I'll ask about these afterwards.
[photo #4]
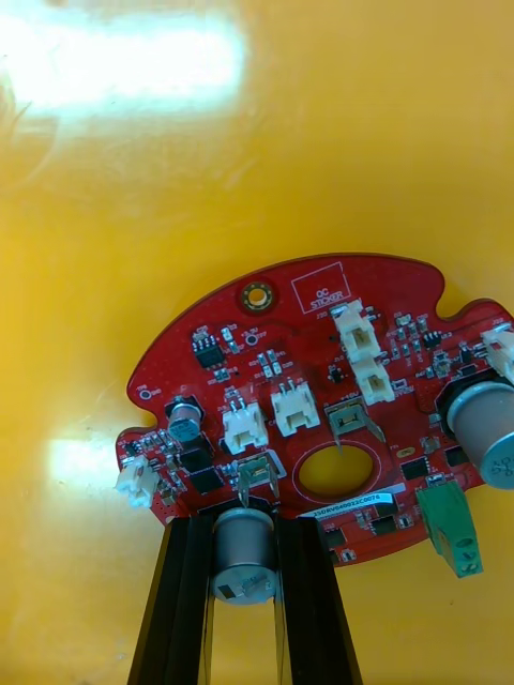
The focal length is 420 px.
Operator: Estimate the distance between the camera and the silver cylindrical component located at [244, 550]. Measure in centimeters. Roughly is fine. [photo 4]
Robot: Approximately 9cm
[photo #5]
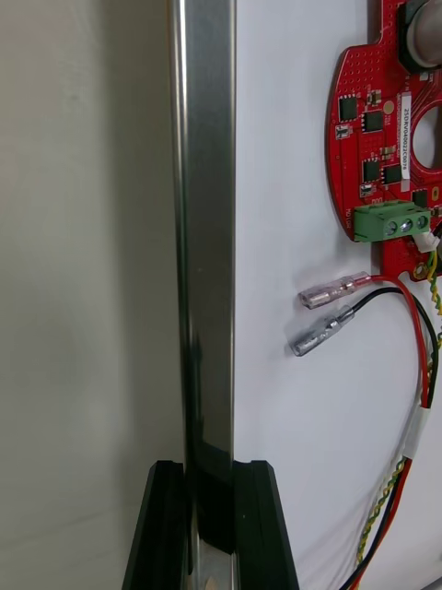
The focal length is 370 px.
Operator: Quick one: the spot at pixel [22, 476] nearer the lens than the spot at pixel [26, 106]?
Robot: No
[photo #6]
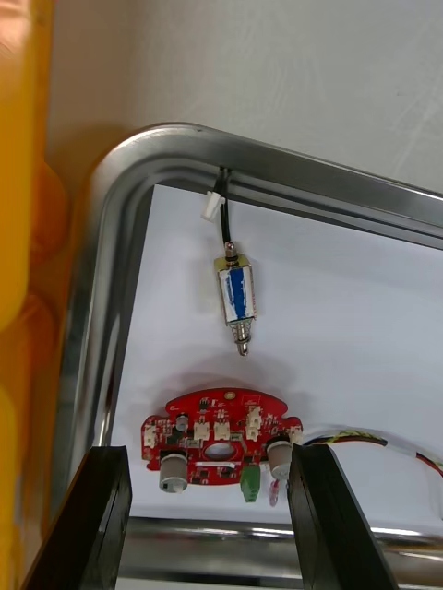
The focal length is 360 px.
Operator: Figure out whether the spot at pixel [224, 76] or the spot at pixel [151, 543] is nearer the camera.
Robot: The spot at pixel [224, 76]
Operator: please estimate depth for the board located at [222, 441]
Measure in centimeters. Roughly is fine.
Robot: Approximately 21cm
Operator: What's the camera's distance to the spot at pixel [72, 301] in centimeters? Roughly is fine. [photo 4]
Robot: Approximately 9cm
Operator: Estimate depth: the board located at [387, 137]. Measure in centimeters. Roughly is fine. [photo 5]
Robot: Approximately 12cm
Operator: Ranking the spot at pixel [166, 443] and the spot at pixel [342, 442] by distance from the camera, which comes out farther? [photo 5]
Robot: The spot at pixel [342, 442]
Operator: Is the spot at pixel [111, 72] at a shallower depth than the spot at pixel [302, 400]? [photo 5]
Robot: Yes
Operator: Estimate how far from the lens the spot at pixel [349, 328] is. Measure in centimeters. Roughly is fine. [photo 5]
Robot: Approximately 14cm
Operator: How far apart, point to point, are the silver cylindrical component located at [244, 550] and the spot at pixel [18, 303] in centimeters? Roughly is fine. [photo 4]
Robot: Approximately 7cm
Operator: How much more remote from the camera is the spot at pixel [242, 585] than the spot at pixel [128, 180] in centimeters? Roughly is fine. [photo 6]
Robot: Approximately 9cm
